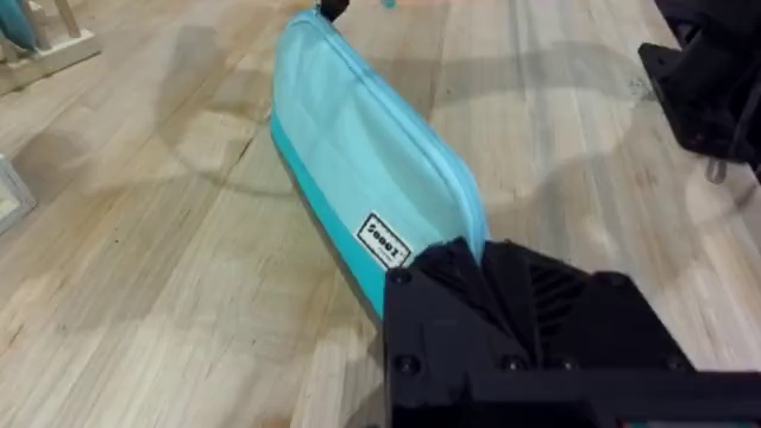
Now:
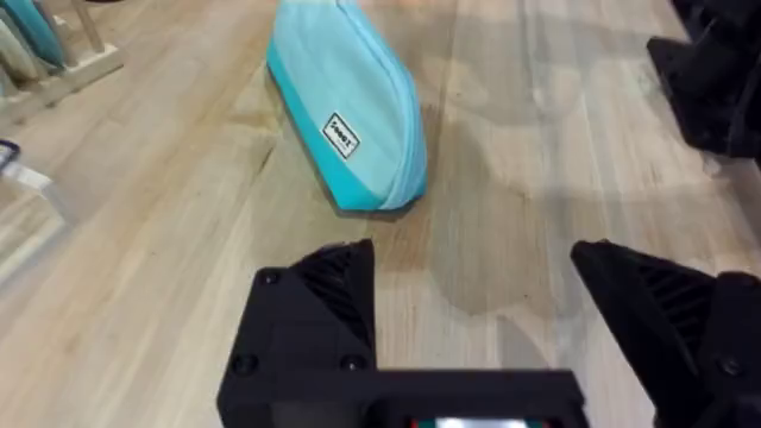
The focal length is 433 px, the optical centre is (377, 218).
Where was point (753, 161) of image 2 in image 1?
[747, 164]
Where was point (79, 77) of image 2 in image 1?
[51, 62]
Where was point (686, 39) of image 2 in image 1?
[677, 45]
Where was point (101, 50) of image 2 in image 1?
[77, 36]
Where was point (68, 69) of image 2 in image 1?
[40, 52]
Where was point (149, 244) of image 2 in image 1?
[112, 231]
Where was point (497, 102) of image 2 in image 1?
[488, 101]
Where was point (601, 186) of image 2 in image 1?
[594, 184]
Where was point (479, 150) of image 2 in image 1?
[469, 146]
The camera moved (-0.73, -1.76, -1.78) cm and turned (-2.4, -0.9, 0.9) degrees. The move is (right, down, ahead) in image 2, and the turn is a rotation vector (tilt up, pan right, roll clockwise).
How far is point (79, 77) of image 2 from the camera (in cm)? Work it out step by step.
Match in image 1: (51, 62)
Lens distortion: small
Corrected for the turn = (51, 62) rotated by (2.4, 0.9, -0.9) degrees = (54, 48)
Parallax in y = 48 - 77 = -29 px
Pixels from centre = 48 - 218 = -170 px
Depth = (focal length × move down - pixels from centre × move ahead) / parallax = (433 × (-1.76) - (-170) × (-1.78)) / (-29) = (-762.08 - 302.6) / (-29) = -1064.68 / (-29) = 36.7 cm
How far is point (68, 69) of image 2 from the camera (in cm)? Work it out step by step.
Match in image 1: (40, 52)
Lens distortion: small
Corrected for the turn = (40, 52) rotated by (2.4, 0.9, -0.9) degrees = (43, 38)
Parallax in y = 38 - 69 = -31 px
Pixels from centre = 38 - 218 = -180 px
Depth = (focal length × move down - pixels from centre × move ahead) / parallax = (433 × (-1.76) - (-180) × (-1.78)) / (-31) = (-762.08 - 320.4) / (-31) = -1082.48 / (-31) = 34.9 cm
